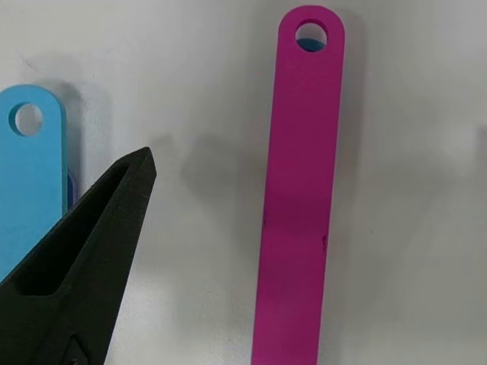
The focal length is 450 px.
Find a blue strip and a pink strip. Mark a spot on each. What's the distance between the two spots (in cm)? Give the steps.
Blue strip: pixel (28, 157), depth ≈ 12.5 cm
Pink strip: pixel (304, 121), depth ≈ 12.9 cm
Difference across the image ≈ 7.9 cm
Depth difference = 12.9 - 12.5 = 0.4 cm
Distance = sqrt(difference across the image^2 + depth difference^2) = sqrt(7.9^2 + 0.4^2) = 7.9 cm
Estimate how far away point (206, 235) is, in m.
0.139
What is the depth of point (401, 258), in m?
0.141
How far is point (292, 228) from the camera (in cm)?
12.9
